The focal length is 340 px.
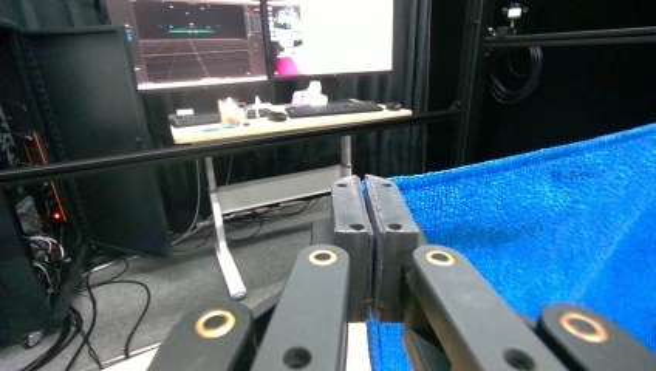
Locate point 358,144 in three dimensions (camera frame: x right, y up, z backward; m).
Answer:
(0.213, 0.297, -2.412)

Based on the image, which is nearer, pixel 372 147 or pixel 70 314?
pixel 70 314

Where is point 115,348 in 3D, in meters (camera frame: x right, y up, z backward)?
(-0.792, -0.605, -1.238)

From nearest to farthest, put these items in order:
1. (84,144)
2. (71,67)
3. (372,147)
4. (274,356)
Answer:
1. (274,356)
2. (71,67)
3. (84,144)
4. (372,147)

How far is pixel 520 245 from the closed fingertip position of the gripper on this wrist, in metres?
0.116

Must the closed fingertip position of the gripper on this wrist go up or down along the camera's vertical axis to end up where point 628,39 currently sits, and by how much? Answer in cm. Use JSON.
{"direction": "up", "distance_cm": 42.3}

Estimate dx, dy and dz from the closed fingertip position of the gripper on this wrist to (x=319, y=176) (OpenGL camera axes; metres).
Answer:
(-0.060, 0.058, -1.794)

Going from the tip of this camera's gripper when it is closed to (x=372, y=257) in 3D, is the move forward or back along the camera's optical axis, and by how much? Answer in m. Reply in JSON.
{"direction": "back", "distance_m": 0.029}

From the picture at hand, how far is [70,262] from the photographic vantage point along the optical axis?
1527 millimetres

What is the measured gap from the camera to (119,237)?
1614 mm

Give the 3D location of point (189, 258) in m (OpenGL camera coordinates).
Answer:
(-0.727, -0.382, -1.753)

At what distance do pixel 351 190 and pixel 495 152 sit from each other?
159.4cm

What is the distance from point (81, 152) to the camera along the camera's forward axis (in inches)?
59.55

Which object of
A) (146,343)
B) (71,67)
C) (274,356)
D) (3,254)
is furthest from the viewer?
(71,67)

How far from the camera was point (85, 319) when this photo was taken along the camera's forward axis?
1.373m

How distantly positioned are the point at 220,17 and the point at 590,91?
1432 millimetres

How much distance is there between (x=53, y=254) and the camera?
56.07 inches

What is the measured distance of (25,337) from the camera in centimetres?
122.9

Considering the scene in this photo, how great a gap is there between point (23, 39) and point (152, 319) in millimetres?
1273

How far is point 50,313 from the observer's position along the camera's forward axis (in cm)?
122.2

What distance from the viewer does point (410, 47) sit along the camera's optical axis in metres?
2.326

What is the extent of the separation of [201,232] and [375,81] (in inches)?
57.74

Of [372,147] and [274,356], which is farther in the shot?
[372,147]

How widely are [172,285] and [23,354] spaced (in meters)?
0.534

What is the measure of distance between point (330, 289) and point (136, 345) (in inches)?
59.22

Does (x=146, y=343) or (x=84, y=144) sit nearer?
(x=146, y=343)

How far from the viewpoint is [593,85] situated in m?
1.111
